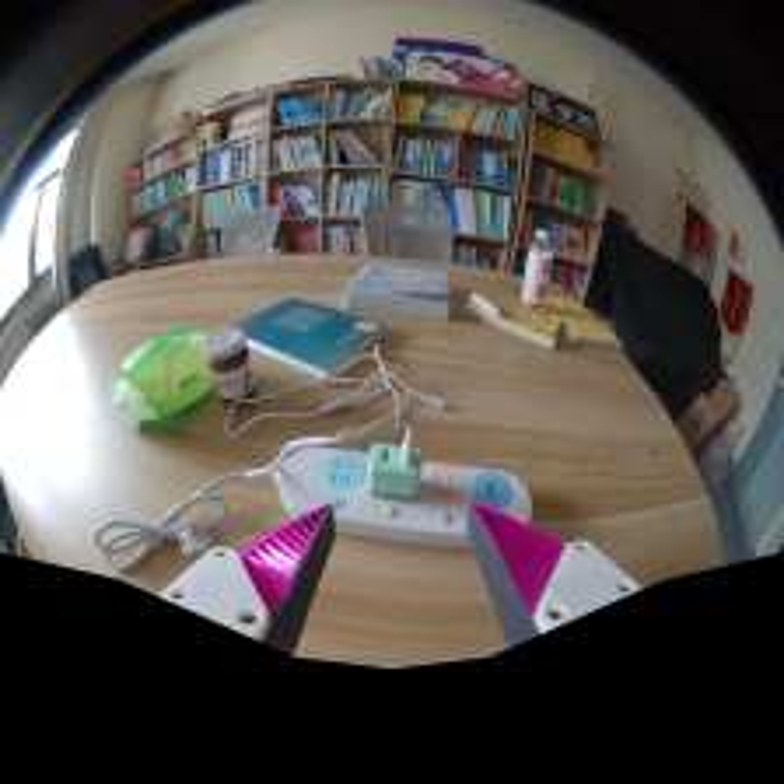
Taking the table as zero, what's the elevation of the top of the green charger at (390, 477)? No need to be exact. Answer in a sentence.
The top of the green charger at (390, 477) is 7 centimetres above the table.
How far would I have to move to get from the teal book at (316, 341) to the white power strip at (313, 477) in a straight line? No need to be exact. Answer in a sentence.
The 3D distance between the teal book at (316, 341) and the white power strip at (313, 477) comes to 26 centimetres.
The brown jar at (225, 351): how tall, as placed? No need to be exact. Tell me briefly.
The brown jar at (225, 351) rises 9 centimetres from the table.
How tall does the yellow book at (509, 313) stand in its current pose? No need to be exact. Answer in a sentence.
In this pose, the height of the yellow book at (509, 313) is 4 centimetres.
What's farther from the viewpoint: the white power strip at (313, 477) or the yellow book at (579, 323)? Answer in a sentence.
Between the white power strip at (313, 477) and the yellow book at (579, 323), the more distant from the lens is the yellow book.
